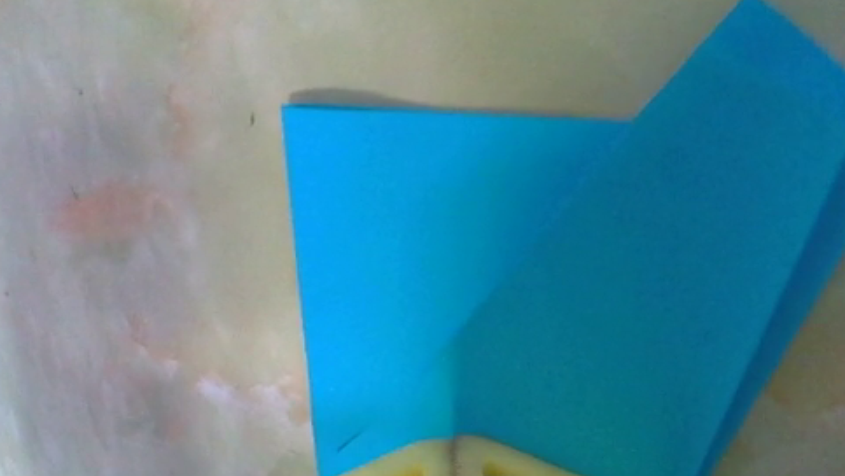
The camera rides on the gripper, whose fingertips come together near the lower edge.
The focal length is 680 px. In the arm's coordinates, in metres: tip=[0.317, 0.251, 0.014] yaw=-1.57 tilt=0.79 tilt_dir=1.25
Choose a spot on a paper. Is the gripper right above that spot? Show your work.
Paper: pixel (581, 293)
Spot straight below the gripper: (468, 459)
Error right in the image ≈ 0.019 m
Error up in the image ≈ 0.029 m
Image right, in the arm's axes = (cos(yaw), sin(yaw)) = (cos(-1.57), sin(-1.57)) = (0.001, -1.000)
Image up, in the arm's axes = (-sin(yaw), cos(yaw)) = (1.000, 0.001)
Move = error right · image right + error up · image up = 0.019 · (0.001, -1.000) + 0.029 · (1.000, 0.001) = (0.029, -0.019) m
New position = tip + move = (0.317, 0.251) + (0.029, -0.019) = (0.346, 0.232) m
Length of the move = √(0.029² + (-0.019)²) = 0.035 m
Lined up (within 0.02 m)? 0.035 ≥ 0.02, so no
